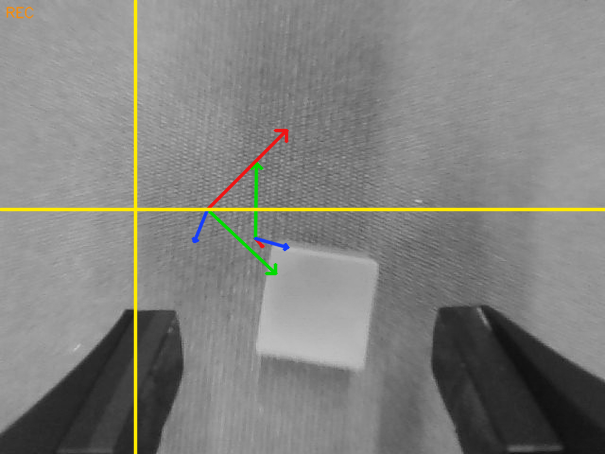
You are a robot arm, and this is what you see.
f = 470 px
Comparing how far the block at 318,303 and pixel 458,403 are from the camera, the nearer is pixel 458,403.
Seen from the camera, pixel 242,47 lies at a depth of 18.1 centimeters.
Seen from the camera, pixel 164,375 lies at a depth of 10.1 centimeters.
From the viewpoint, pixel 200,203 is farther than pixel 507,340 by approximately 8.5 centimeters.
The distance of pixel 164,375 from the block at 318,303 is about 5.9 centimeters.
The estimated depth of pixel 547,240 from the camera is 18.2 centimeters.
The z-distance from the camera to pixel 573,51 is 18.3 centimeters.
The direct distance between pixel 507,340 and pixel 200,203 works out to 12.0 centimeters.
